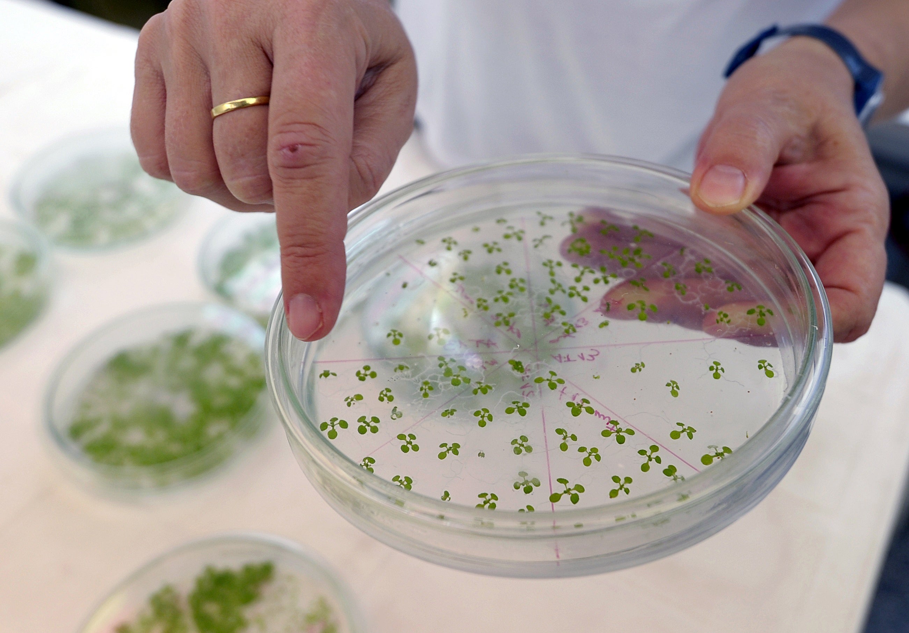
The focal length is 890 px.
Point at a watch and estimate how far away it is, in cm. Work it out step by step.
Location: (839, 46)
Opposite edges: (755, 35), (882, 85)
Apparent size = √((882 − 755)² + (85 − 35)²) = 136 px
Real size ≈ 5.2 cm
Distance from the camera = focal length × real size / apparent size = 890 × 5.2 / 136 = 34.0 cm
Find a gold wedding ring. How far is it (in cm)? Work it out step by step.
Location: (238, 104)
Opposite edges: (212, 111), (267, 97)
Apparent size = √((267 − 212)² + (111 − 97)²) = 57 px
Real size ≈ 1.6 cm
Distance from the camera = focal length × real size / apparent size = 890 × 1.6 / 57 = 25.0 cm
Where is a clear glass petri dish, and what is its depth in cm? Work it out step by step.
Location: (556, 369)
Opposite edges: (275, 401), (829, 333)
Apparent size = √((829 − 275)² + (401 − 333)²) = 558 px
Real size ≈ 17.0 cm
Distance from the camera = focal length × real size / apparent size = 890 × 17.0 / 558 = 27.1 cm
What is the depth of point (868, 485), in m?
0.329
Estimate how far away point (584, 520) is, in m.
0.226
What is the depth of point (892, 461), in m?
0.335
